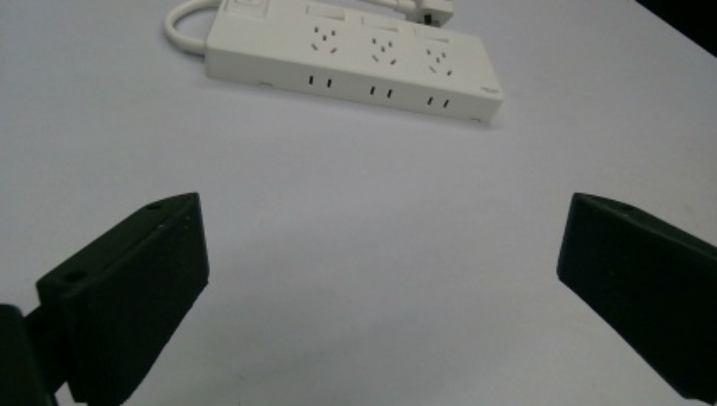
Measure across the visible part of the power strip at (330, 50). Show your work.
Physical size ≈ 20.8 cm
Edge pixels: (210, 30), (495, 78)
Size in pixels = sqrt((495 - 210)^2 + (78 - 30)^2) = 289 px
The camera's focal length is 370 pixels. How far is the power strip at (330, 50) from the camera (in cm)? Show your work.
Depth = focal length * physical size / size in pixels = 370 * 20.8 / 289 = 26.6 cm
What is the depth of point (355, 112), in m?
0.261
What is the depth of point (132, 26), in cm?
26.3
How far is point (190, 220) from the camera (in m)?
0.081
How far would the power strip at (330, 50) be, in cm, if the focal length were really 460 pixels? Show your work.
Depth = focal length * physical size / size in pixels = 460 * 20.8 / 289 = 33.1 cm
